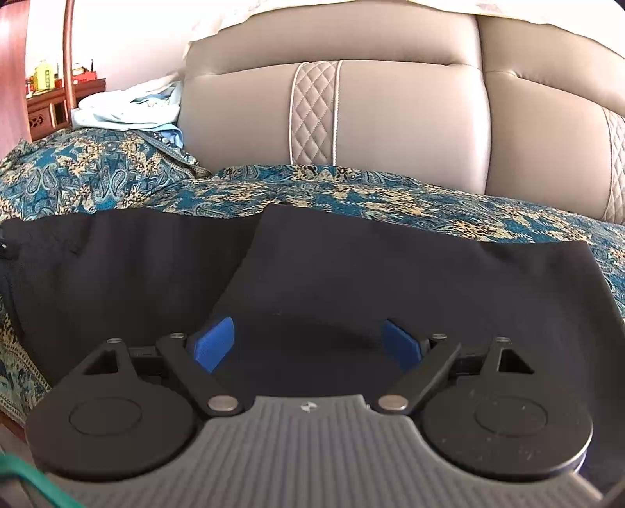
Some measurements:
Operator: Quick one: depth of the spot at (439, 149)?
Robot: 44.4 cm
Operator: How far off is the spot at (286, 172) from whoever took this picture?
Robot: 50.4 cm
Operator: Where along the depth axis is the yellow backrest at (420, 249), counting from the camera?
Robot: can't see any yellow backrest
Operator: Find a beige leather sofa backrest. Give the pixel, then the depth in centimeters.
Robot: (391, 117), 44.8 cm
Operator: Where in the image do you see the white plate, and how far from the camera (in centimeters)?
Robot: white plate not visible
